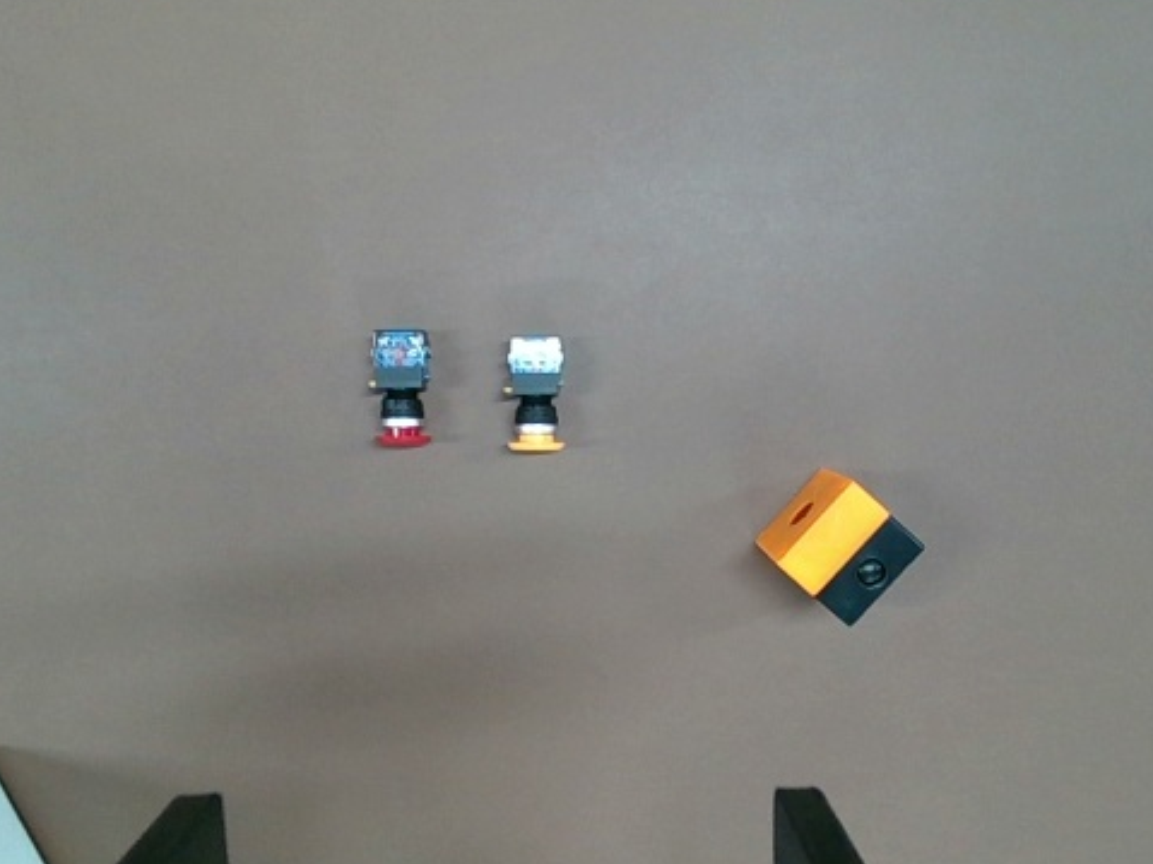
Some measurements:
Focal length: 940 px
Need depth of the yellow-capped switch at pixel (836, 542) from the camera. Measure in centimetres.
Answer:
Approximately 58.9cm
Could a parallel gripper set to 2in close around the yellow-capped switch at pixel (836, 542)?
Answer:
No
